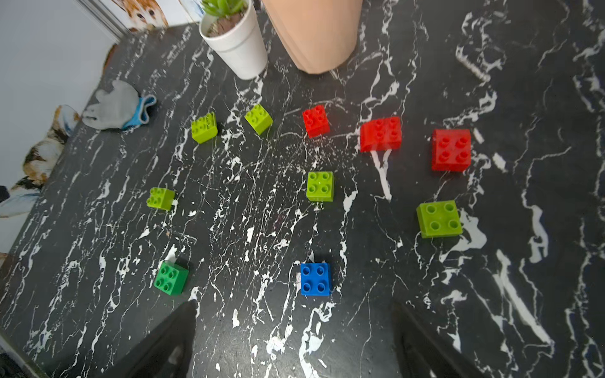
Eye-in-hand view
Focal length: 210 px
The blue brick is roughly 3.4 cm across.
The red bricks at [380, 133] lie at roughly 25.9 cm from the camera.
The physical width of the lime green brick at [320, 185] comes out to 3.4 cm.
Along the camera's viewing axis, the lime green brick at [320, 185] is 26.6 cm out.
